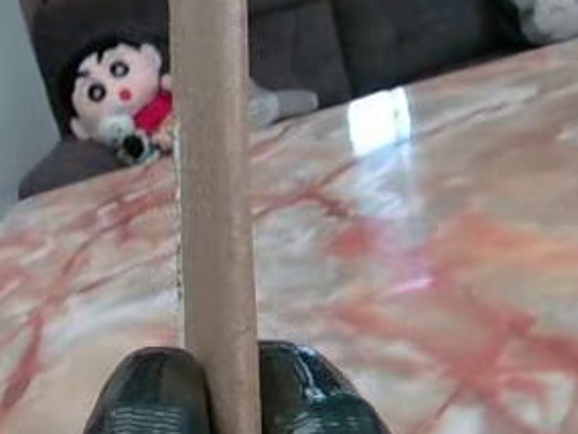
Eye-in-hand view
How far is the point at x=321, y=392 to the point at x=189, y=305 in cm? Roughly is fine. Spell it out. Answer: two centimetres
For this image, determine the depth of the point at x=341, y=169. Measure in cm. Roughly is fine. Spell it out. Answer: sixty-nine centimetres
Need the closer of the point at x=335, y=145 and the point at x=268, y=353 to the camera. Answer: the point at x=268, y=353
